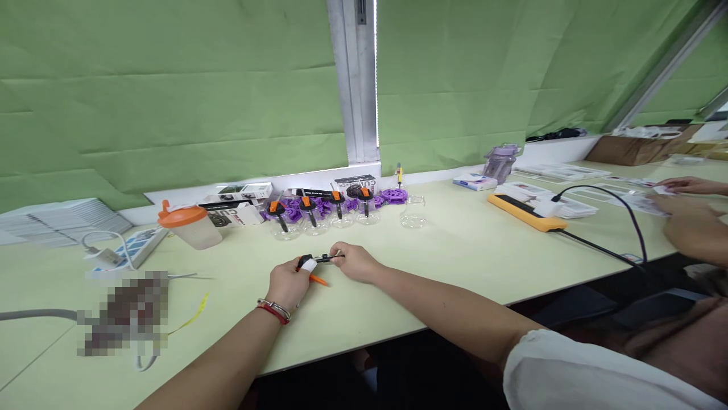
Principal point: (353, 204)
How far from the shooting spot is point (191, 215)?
449mm

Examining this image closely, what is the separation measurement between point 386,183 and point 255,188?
0.488 m

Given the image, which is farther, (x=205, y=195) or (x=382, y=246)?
(x=205, y=195)

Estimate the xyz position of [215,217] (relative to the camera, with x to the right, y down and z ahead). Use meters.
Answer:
(-0.415, 0.051, 0.546)

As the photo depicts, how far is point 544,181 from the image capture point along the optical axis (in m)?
0.762

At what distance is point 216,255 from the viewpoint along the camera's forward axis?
45.9 centimetres

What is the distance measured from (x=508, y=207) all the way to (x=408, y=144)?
0.436 m

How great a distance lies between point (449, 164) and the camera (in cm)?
80.4

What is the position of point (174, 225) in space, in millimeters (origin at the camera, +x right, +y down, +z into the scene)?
(-426, 64, 432)

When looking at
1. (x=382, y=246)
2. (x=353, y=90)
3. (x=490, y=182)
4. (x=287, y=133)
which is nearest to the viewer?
(x=382, y=246)

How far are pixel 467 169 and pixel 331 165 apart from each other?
24.68 inches

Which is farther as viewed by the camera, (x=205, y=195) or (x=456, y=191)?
(x=456, y=191)

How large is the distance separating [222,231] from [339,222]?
374 millimetres

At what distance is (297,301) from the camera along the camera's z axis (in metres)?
0.293

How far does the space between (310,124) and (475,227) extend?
0.602 m

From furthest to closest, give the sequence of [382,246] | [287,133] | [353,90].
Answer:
1. [353,90]
2. [287,133]
3. [382,246]

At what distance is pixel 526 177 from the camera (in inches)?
32.73

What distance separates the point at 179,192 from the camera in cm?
59.7

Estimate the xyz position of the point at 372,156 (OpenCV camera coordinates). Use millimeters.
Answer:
(81, -269, 758)

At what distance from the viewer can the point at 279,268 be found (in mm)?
322

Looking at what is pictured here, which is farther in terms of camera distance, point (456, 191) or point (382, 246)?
point (456, 191)

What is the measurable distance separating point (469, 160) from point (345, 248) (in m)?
0.796

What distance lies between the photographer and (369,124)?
2.224 feet
